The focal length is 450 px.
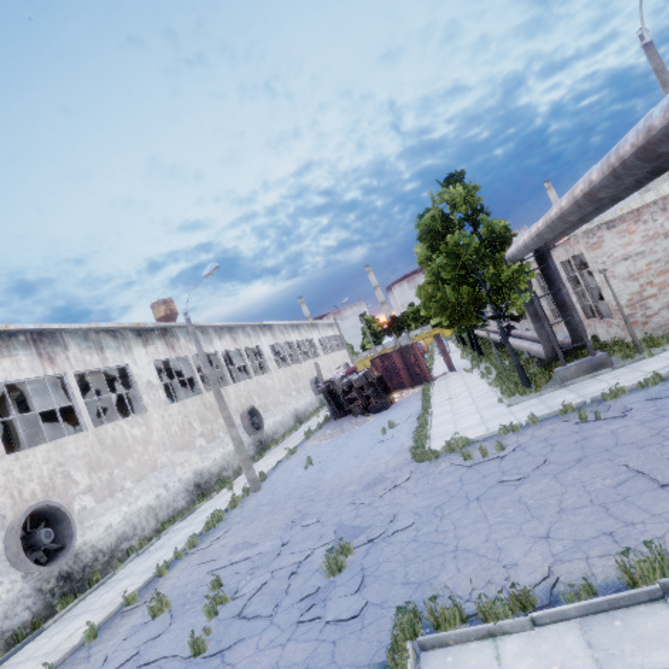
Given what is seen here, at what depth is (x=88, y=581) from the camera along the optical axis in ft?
49.8

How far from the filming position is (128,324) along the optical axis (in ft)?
75.7

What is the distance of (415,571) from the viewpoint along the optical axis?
817 centimetres

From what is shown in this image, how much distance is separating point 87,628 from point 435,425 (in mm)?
13711

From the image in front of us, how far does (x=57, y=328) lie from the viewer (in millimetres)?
18615

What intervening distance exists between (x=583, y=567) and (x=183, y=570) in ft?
36.9

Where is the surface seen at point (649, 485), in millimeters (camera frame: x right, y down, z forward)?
(5345, 2590, 8052)

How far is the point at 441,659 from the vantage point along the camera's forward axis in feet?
19.0

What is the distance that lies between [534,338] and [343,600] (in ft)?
66.5

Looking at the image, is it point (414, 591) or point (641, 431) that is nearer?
point (414, 591)

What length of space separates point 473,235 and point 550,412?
25.3 feet

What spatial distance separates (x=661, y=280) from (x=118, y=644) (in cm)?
2180

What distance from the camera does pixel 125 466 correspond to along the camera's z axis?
19.5 meters

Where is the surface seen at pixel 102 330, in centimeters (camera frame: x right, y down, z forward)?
(-1146, -17, 2172)

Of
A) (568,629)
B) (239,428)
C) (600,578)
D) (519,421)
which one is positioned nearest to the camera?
(568,629)

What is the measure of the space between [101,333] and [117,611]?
43.9ft

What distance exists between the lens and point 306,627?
7734mm

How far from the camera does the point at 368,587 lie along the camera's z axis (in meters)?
8.25

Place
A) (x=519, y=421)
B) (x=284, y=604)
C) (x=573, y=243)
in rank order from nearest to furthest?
(x=284, y=604) → (x=519, y=421) → (x=573, y=243)

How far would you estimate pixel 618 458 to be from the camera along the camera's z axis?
9.53 meters

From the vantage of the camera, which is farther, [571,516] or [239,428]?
[239,428]

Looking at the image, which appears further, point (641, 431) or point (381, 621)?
point (641, 431)

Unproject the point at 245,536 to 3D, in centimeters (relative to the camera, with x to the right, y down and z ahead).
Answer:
(-292, 651, 1433)
